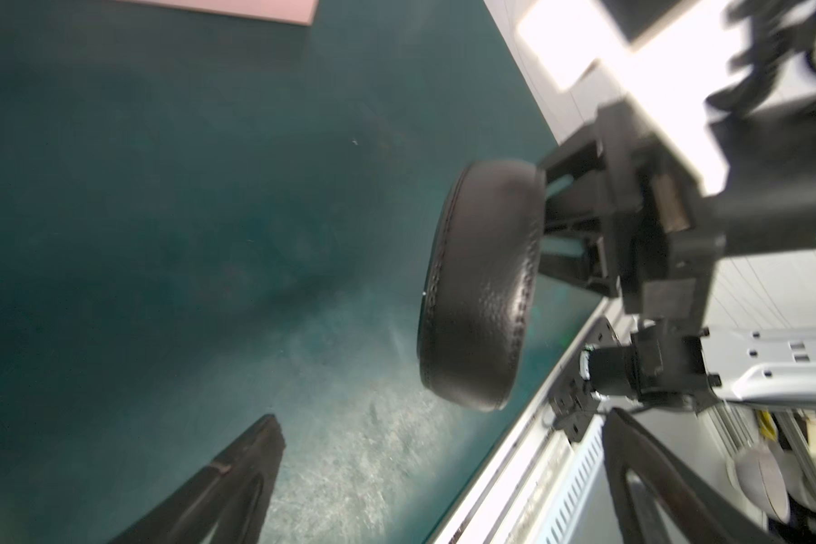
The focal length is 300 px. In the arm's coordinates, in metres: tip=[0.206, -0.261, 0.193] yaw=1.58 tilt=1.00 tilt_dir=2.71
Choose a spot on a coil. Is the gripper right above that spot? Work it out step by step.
Coil: pixel (480, 283)
Where the gripper would land: (304, 418)
Gap right in the image ~ 0.011 m
Gap up in the image ~ 0.046 m
Image right, in the arm's axes = (cos(yaw), sin(yaw)) = (cos(1.58), sin(1.58)) = (-0.009, 1.000)
Image up, in the arm's axes = (-sin(yaw), cos(yaw)) = (-1.000, -0.009)
Move = gap right * image right + gap up * image up = 0.011 * (-0.009, 1.000) + 0.046 * (-1.000, -0.009) = (-0.046, 0.011) m
Target = tip + move = (0.206, -0.261) + (-0.046, 0.011) = (0.160, -0.250) m
Distance to move = sqrt((-0.046)**2 + 0.011**2) = 0.047 m
Lined up (within 0.02 m)? 0.047 >= 0.02, so no
